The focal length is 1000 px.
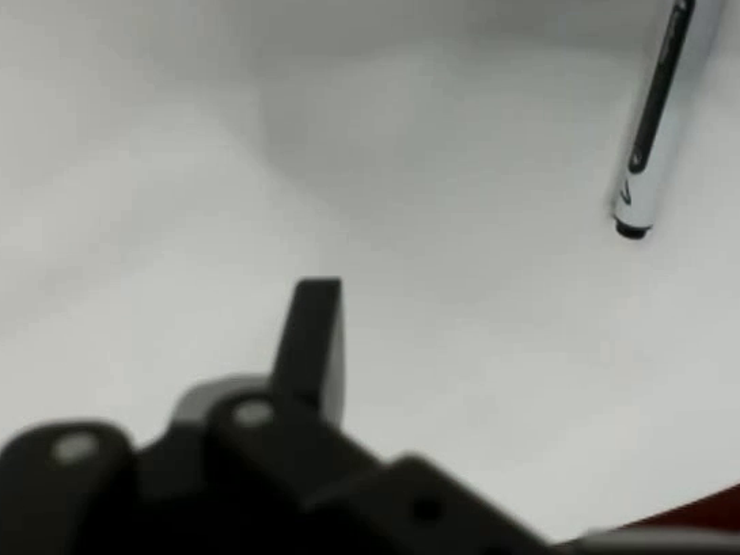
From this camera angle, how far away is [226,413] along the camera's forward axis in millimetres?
117

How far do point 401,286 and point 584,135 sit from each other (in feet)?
0.226

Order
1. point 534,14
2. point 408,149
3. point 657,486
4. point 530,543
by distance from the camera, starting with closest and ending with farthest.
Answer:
1. point 530,543
2. point 534,14
3. point 408,149
4. point 657,486

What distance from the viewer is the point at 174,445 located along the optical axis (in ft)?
0.398

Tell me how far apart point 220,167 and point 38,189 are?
0.051 meters

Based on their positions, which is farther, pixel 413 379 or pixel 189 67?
pixel 413 379

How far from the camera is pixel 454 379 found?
0.302m

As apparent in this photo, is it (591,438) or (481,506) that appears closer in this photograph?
(481,506)

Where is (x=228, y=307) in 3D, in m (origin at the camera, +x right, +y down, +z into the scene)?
(-0.041, 0.008, 0.292)

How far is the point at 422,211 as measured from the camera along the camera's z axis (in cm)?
26.6

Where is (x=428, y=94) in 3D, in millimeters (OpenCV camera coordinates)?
(15, -46, 245)

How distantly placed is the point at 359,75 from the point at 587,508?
17.0 centimetres

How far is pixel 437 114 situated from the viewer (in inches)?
9.77

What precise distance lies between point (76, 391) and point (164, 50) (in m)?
0.123

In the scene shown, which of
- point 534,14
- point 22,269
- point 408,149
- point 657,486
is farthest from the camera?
point 657,486

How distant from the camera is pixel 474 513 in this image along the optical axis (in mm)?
92

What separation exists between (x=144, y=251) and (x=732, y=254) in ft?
0.531

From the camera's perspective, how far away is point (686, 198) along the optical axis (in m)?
0.256

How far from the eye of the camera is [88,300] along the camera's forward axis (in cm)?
29.5

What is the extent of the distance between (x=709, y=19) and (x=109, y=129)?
0.152 metres

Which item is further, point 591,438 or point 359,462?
point 591,438

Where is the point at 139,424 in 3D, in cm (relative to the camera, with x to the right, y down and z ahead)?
(-7.3, 4.6, 32.4)

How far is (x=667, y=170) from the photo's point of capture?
0.248 metres
